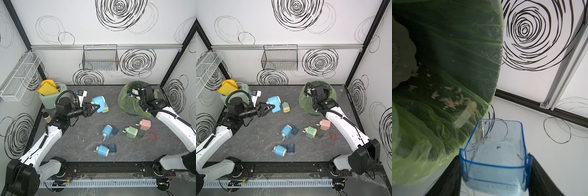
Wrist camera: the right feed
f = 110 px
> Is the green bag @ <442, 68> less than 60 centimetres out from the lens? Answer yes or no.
Yes.
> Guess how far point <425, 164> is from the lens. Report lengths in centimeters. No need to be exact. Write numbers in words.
Ten centimetres.
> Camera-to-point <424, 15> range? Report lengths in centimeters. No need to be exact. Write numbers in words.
Twenty centimetres.
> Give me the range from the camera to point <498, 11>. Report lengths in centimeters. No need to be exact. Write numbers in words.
Fifteen centimetres.
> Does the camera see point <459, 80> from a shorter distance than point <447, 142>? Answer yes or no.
No.
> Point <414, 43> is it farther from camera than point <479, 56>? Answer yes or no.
Yes.
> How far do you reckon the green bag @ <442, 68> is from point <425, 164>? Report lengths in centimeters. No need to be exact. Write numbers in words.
Twenty centimetres.
